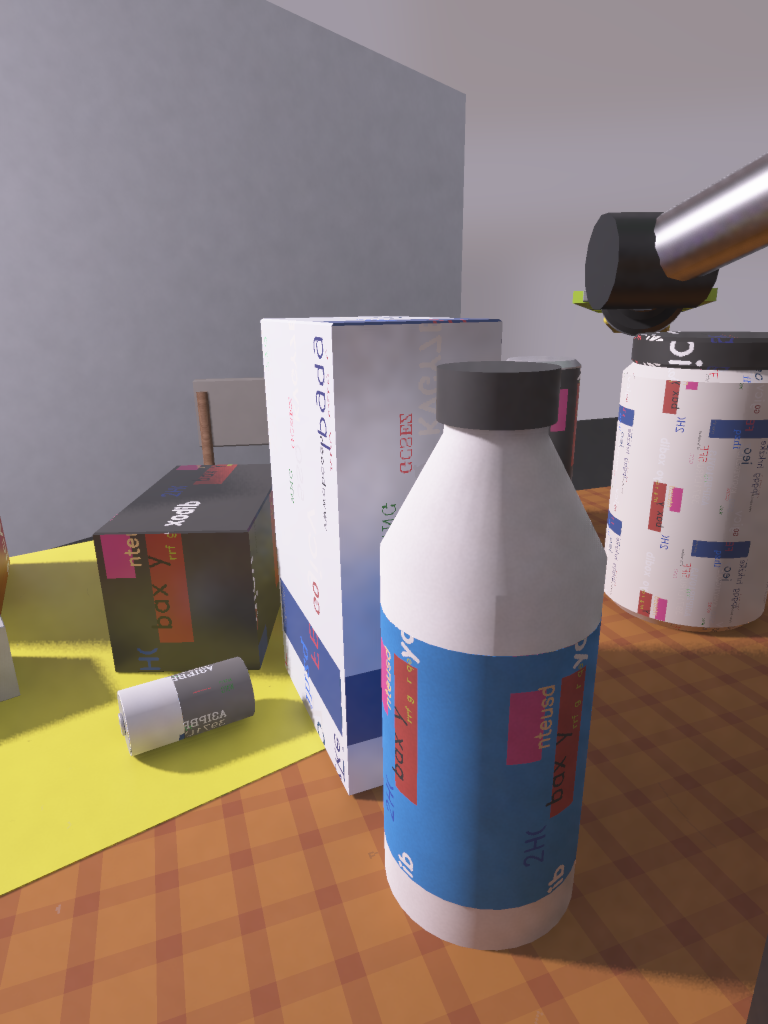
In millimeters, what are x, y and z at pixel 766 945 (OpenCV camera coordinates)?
(61, 69, 101)

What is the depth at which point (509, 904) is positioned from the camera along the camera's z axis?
0.555 feet

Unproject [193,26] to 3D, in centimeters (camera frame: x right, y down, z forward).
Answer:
(-88.3, -225.1, 291.4)

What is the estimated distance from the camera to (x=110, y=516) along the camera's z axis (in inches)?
119.34

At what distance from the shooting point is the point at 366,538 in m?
0.201

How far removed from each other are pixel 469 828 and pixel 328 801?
8.1 cm

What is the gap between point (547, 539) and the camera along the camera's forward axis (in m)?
0.144

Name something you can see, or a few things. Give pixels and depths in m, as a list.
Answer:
- box (192, 570): 0.291 m
- bottle (488, 664): 0.146 m

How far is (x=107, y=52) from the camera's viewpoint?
263.9 cm

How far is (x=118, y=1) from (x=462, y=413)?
346.1 centimetres

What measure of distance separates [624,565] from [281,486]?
202 mm

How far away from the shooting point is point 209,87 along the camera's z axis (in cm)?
303.3

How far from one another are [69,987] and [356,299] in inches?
167.08

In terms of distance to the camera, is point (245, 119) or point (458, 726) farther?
point (245, 119)

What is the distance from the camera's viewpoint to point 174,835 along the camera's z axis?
21.4 centimetres

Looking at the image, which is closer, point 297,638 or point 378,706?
point 378,706

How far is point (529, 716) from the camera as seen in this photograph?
5.94 inches

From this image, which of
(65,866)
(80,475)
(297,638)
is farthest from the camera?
(80,475)
